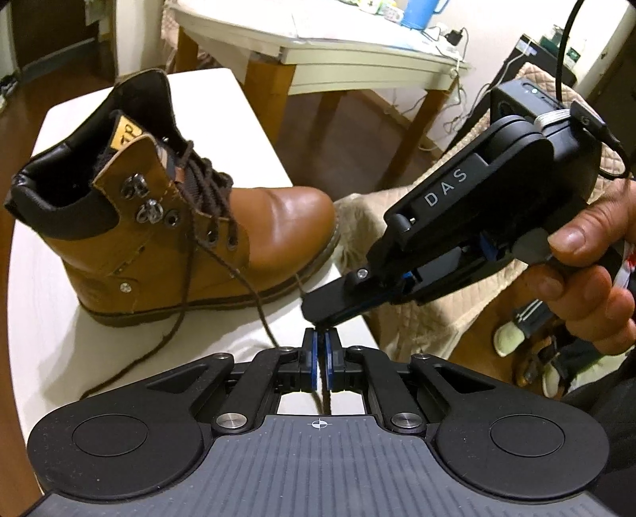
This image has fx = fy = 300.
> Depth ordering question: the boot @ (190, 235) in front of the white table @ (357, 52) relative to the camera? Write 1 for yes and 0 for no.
1
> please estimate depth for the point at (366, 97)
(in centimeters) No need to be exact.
187 cm
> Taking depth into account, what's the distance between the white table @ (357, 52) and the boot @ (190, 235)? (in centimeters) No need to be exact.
66 cm
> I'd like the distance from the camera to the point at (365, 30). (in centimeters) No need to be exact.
66 cm
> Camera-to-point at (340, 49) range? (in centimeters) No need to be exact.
55 cm
